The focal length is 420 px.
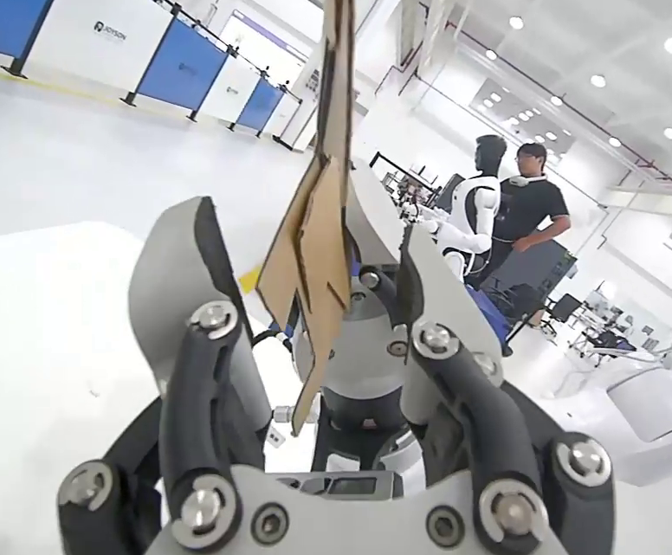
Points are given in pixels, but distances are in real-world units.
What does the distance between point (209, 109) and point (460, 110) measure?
13.502ft

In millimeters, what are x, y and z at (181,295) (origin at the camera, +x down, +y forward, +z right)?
(4, 98, -36)

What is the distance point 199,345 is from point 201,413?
0.015 metres

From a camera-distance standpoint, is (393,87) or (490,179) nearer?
(490,179)

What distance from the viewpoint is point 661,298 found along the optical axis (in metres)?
5.699

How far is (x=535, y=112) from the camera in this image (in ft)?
21.106

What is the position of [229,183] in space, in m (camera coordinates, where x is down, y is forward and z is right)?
(-0.861, 3.765, -0.969)

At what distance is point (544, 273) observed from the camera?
400.5 cm

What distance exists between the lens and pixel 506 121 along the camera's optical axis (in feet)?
21.544

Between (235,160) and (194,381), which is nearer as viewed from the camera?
(194,381)

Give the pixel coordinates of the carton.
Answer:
(316, 280)

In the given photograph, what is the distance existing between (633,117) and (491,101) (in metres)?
2.105

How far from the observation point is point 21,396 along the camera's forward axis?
35.4 centimetres

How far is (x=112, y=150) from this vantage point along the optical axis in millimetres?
2813

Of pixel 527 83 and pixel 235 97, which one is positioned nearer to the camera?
pixel 235 97

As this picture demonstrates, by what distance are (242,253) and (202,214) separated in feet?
8.633

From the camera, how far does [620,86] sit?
5.045 meters

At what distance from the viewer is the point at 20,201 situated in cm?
179.1
